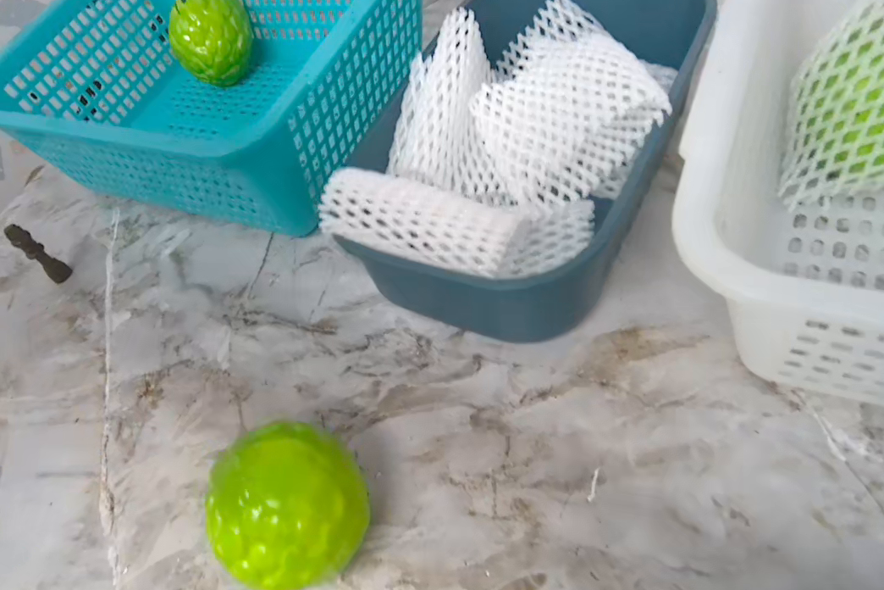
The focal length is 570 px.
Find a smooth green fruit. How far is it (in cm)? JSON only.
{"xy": [285, 506], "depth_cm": 24.0}
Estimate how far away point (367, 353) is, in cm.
34.8
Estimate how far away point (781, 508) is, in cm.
24.3
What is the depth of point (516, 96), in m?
0.329
